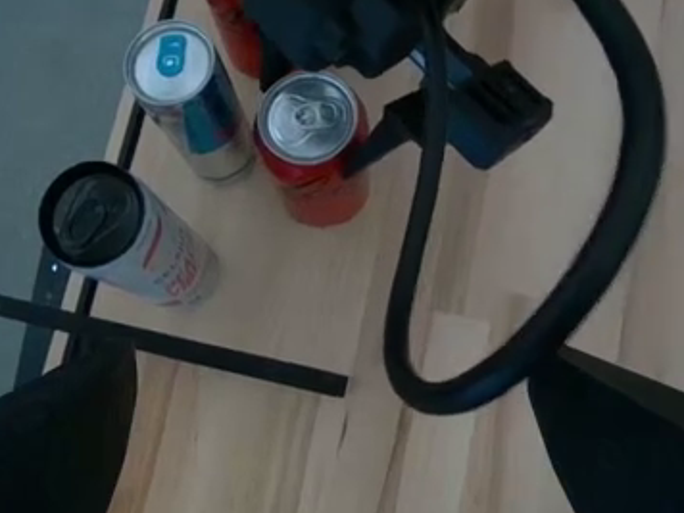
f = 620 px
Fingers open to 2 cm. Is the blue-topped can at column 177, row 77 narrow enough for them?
No
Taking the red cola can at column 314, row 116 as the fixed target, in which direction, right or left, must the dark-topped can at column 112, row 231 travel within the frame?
Right
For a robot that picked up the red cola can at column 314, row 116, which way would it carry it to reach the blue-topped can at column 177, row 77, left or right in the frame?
Left
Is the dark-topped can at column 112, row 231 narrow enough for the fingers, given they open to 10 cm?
Yes
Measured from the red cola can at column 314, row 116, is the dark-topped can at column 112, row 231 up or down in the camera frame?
Down
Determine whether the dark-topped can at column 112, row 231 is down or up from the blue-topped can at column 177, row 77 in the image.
Down
